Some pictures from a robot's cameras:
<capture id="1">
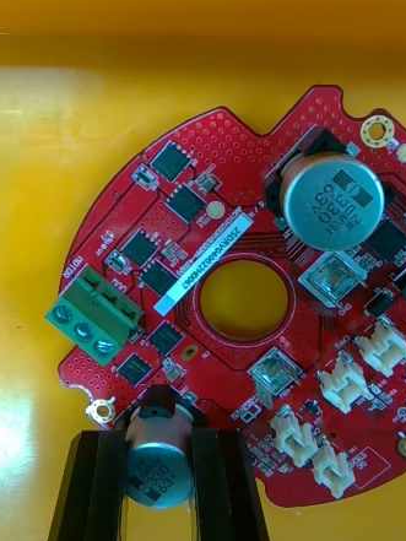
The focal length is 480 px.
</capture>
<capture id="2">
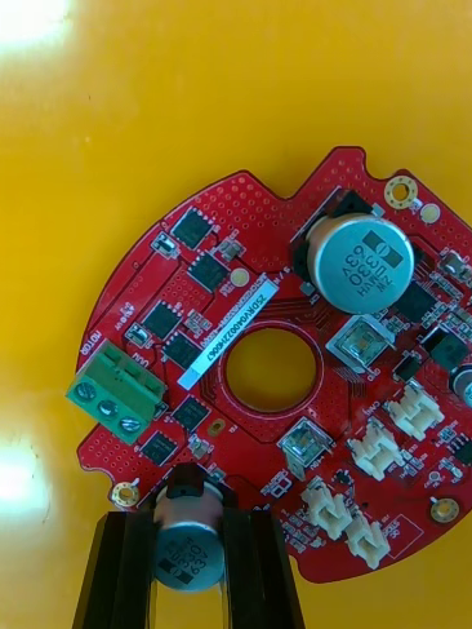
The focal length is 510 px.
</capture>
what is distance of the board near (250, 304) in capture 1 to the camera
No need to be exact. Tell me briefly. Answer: The distance from the camera to the board near (250, 304) in capture 1 is 4 inches.
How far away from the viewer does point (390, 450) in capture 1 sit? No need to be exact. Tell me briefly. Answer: The range from the camera to point (390, 450) in capture 1 is 5 inches.
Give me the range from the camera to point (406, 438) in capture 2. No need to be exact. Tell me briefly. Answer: Seen from the camera, point (406, 438) in capture 2 lies at a depth of 4 inches.
